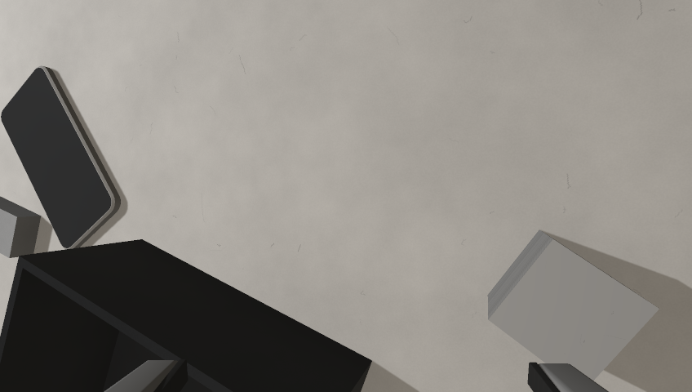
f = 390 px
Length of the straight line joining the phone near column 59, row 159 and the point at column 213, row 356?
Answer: 24.4cm.
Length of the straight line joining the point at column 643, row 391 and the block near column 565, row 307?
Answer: 8.0cm.
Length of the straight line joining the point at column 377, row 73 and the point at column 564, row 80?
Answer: 10.3cm.
